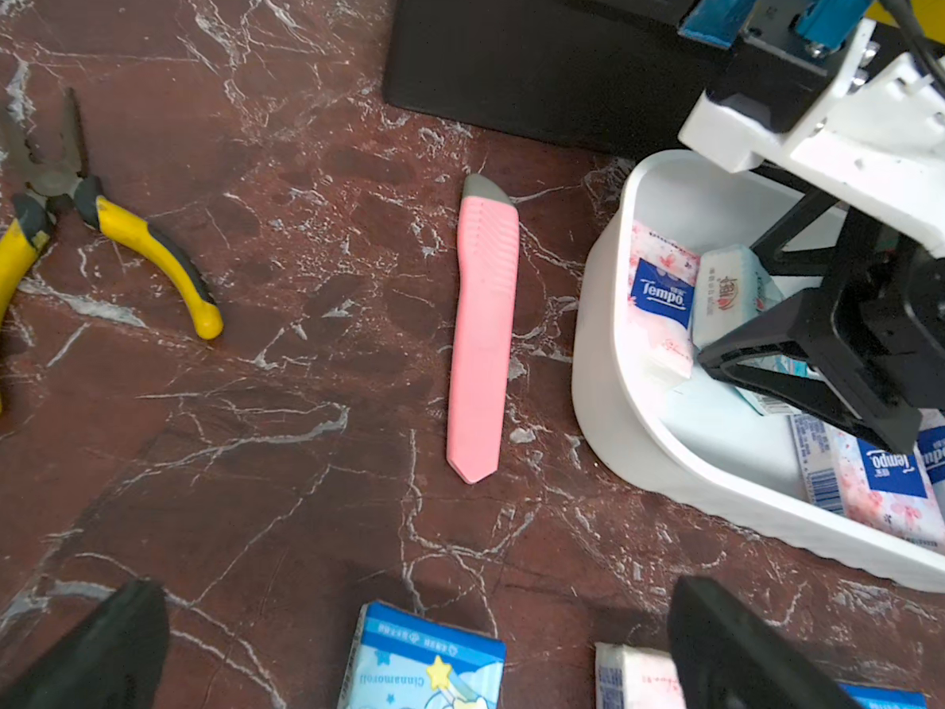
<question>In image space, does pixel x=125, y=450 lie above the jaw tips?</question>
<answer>Yes.</answer>
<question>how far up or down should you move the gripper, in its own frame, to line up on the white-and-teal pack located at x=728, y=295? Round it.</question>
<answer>The TCP, moving up or down in gripper coordinates to center on the white-and-teal pack located at x=728, y=295, needs to go 3 cm down.</answer>
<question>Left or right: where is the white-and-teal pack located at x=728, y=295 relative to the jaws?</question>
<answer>Right for the white-and-teal pack located at x=728, y=295.</answer>
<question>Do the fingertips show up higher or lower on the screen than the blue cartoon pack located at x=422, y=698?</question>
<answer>The fingertips are higher in the photo.</answer>
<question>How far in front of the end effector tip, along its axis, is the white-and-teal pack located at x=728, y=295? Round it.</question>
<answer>17 cm in the pointing direction.</answer>
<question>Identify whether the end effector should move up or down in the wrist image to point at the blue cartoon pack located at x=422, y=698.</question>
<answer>It has to go down to point at the blue cartoon pack located at x=422, y=698.</answer>
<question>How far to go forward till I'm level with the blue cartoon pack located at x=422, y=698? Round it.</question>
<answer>I'd say 4 cm.</answer>
